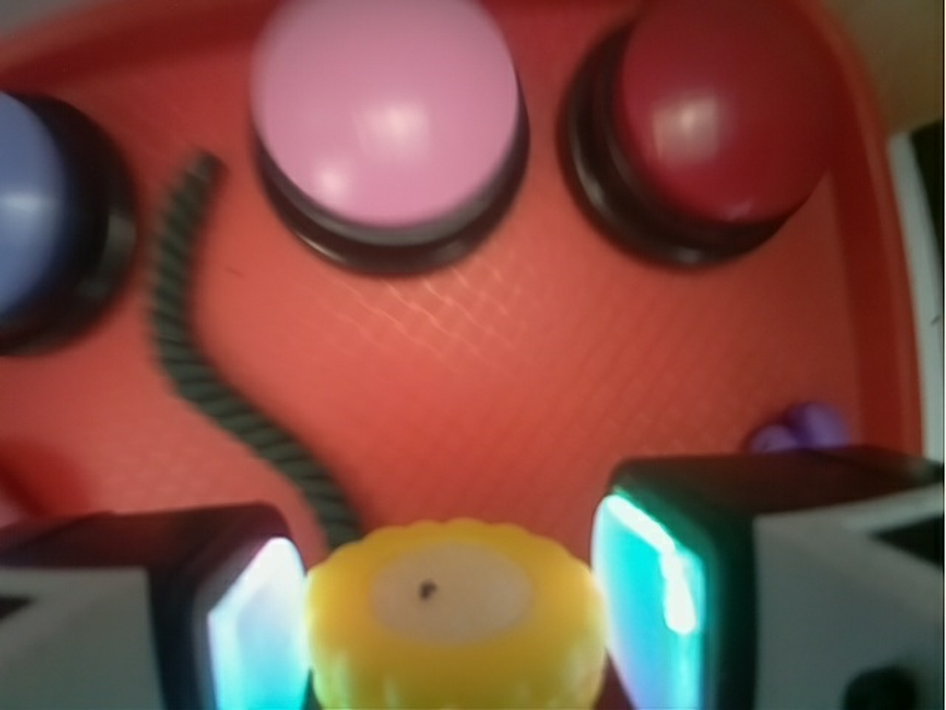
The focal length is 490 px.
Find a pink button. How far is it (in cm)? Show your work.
Position in the image: (388, 111)
Endpoints: (253, 122), (521, 122)
Size in the image = 521 - 253 = 268 px
Physical size ~ 7.1 cm
Depth = focal length * physical size / size in the image = 490 * 7.1 / 268 = 13.0 cm
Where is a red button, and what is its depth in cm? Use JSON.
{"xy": [710, 111], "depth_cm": 12.0}
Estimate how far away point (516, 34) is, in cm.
15.6
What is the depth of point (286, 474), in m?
0.150
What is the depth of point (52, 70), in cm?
14.2
